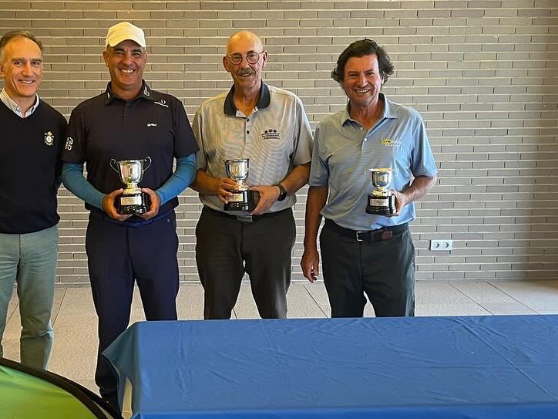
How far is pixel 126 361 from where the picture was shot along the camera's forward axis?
2.24 metres

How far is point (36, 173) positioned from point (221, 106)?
845 millimetres

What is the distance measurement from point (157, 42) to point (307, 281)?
212cm

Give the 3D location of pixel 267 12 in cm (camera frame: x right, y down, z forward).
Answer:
(-9, -140, 560)

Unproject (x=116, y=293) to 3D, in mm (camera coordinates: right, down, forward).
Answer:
(-676, 350, 3108)

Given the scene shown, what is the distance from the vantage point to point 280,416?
1760 millimetres

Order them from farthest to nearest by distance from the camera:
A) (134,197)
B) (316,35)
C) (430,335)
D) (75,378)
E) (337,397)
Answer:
(316,35)
(75,378)
(134,197)
(430,335)
(337,397)

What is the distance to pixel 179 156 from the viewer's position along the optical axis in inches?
127

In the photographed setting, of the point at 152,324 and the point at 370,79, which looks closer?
the point at 152,324

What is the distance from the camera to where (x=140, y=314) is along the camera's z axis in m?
4.85

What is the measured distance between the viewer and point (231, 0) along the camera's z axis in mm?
5539

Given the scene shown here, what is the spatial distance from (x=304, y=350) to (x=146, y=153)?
127 cm

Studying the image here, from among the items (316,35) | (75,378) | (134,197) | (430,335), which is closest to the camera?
(430,335)

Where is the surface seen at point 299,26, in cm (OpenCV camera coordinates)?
(13, -131, 566)

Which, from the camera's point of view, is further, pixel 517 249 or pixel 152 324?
pixel 517 249

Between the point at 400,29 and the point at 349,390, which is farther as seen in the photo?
the point at 400,29

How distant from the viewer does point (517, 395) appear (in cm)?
193

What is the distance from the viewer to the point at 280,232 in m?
3.32

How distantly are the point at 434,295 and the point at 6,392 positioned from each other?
416 centimetres

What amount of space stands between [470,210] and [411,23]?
1.46 metres

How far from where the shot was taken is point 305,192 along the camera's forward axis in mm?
5902

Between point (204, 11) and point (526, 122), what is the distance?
99.5 inches

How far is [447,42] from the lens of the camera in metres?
5.85
